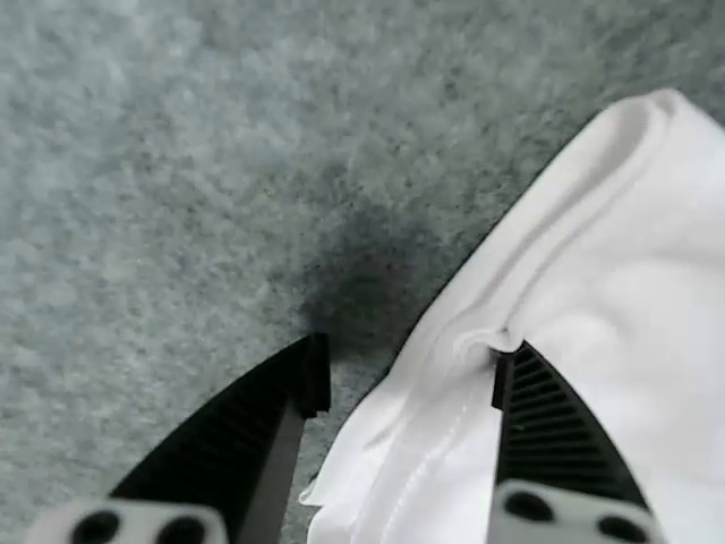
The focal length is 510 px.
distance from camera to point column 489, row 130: 9.2 cm
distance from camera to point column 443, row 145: 9.2 cm
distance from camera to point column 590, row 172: 9.4 cm
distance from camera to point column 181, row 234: 10.0 cm
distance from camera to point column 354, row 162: 9.3 cm
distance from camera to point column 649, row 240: 10.2 cm
